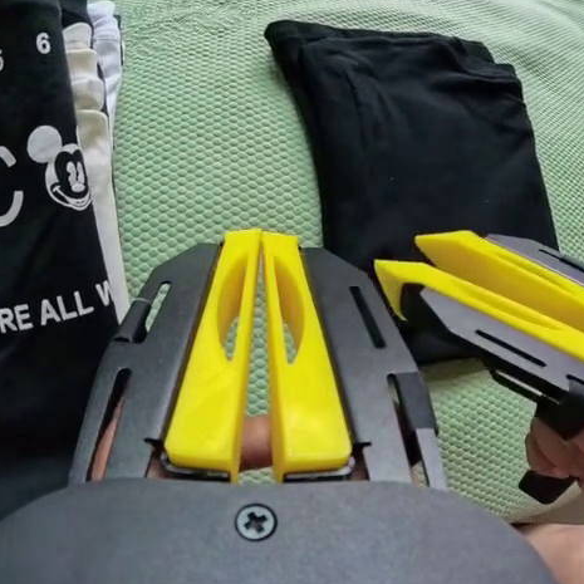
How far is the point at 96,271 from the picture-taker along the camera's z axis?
6.79 inches

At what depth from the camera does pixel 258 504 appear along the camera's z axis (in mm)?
53

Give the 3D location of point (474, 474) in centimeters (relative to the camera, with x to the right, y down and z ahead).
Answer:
(16.2, 16.3, 27.3)

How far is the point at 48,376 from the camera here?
163 mm

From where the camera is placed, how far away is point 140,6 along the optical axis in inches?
11.76

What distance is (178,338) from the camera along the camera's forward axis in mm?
84

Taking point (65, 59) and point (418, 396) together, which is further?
point (65, 59)

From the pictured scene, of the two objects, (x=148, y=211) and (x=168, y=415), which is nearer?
(x=168, y=415)

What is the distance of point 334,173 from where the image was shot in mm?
275

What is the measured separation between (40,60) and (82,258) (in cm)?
11.0

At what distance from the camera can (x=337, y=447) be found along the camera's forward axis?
6.8 cm

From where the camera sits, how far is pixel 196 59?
0.29 m

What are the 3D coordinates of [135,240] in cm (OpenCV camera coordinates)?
(-12.2, -3.9, 25.6)

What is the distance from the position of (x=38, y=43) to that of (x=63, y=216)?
98 millimetres

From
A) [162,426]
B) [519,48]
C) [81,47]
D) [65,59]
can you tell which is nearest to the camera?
[162,426]

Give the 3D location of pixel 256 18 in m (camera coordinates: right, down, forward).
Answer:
(-0.034, -0.295, 0.312)

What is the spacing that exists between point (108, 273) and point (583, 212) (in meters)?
0.49

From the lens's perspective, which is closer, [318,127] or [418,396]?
[418,396]

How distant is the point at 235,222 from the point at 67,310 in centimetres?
14.5

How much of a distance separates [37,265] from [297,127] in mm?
239

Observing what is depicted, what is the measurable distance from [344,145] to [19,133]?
0.762ft

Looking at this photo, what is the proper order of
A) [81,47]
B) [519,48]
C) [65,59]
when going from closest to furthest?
[65,59] < [81,47] < [519,48]

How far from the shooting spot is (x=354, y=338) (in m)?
0.09
